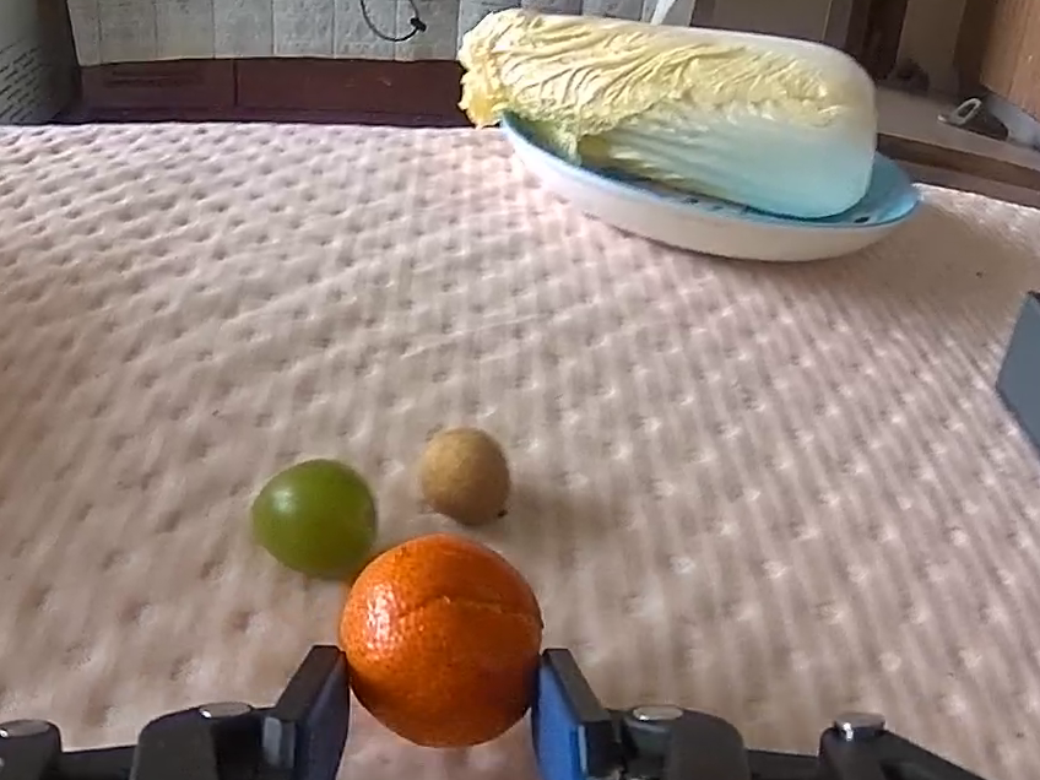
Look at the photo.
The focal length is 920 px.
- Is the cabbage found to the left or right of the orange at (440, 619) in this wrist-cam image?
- right
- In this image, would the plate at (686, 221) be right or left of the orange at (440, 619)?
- right
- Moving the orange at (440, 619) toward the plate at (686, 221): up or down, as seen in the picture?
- up
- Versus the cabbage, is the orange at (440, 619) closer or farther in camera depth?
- closer
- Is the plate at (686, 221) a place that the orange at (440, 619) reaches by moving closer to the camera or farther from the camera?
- farther
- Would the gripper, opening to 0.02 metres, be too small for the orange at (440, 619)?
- yes
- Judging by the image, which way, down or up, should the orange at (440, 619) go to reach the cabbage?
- up
